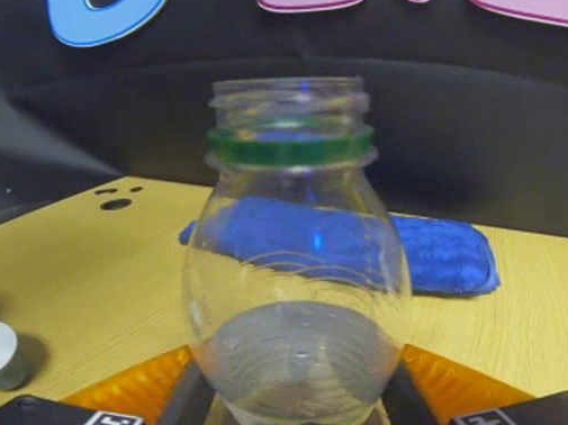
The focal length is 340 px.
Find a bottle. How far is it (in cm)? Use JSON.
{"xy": [295, 272], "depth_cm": 8.1}
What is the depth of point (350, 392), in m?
0.095
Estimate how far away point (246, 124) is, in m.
0.075
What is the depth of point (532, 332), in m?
0.226
